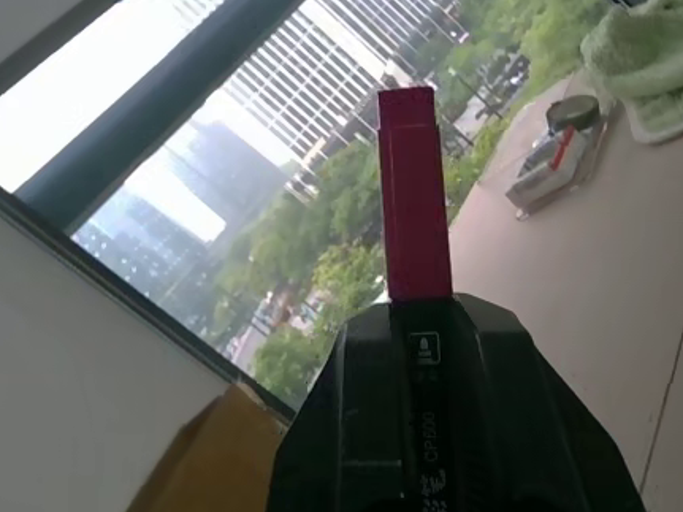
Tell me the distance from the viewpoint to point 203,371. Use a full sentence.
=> Point 203,371 is at a depth of 77.2 centimeters.
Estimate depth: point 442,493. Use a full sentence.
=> Along the camera's viewing axis, point 442,493 is 7.4 centimeters out.
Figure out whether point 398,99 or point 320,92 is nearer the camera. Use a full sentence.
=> Comparing point 320,92 with point 398,99, the nearer to the camera is point 398,99.
